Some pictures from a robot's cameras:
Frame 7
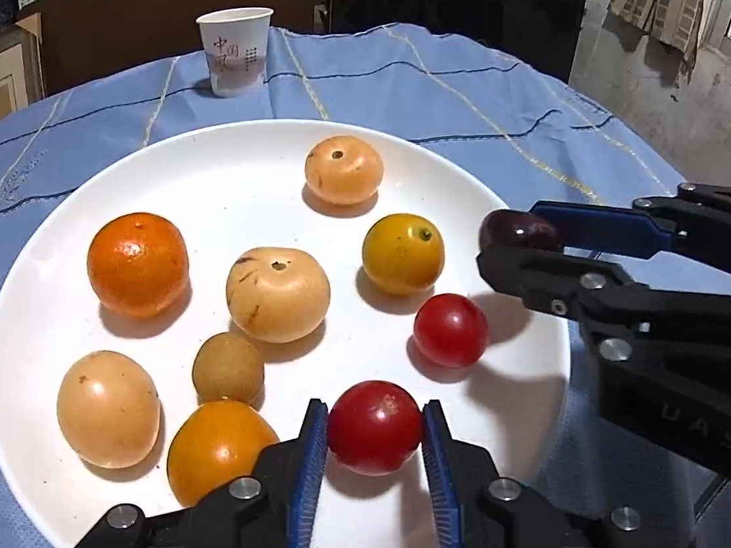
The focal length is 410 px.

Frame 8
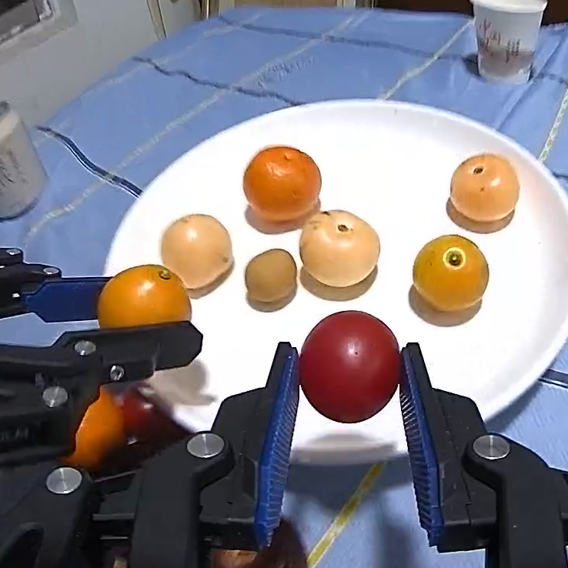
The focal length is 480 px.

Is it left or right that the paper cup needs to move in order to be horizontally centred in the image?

Left.

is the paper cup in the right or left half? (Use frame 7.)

Left.

